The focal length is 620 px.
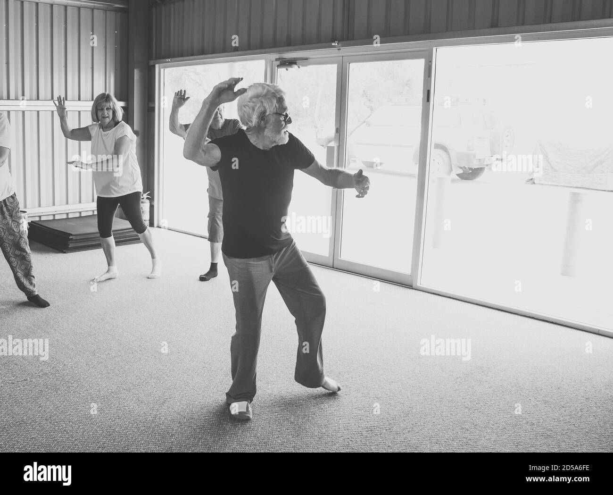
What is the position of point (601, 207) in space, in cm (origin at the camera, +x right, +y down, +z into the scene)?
(315, -43, 660)

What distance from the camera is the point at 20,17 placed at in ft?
23.9

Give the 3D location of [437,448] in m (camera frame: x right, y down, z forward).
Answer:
(0.62, 0.95, 2.92)

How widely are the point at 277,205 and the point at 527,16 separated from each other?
292 cm

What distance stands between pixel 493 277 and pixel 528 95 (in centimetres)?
203

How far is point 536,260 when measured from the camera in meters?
6.62

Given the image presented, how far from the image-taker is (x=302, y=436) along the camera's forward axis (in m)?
3.01

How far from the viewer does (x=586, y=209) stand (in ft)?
19.9

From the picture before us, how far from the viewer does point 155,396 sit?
134 inches

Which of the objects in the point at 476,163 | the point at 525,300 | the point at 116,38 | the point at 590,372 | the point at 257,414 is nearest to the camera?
the point at 257,414

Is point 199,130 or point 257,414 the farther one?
point 257,414

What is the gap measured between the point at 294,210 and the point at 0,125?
3599 mm

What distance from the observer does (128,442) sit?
289 cm

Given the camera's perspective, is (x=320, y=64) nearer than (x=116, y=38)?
Yes

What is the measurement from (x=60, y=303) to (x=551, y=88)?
5.23m

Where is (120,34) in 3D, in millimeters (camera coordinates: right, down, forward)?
(-2475, -2829, 8227)

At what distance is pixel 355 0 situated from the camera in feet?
19.1

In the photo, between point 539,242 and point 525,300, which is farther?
point 539,242

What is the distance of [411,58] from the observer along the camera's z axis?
18.2ft

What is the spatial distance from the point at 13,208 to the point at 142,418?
91.4 inches

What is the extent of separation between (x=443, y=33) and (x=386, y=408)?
3.27 m

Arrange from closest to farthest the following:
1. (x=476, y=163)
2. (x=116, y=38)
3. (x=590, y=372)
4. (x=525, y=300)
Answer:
(x=590, y=372) < (x=525, y=300) < (x=476, y=163) < (x=116, y=38)
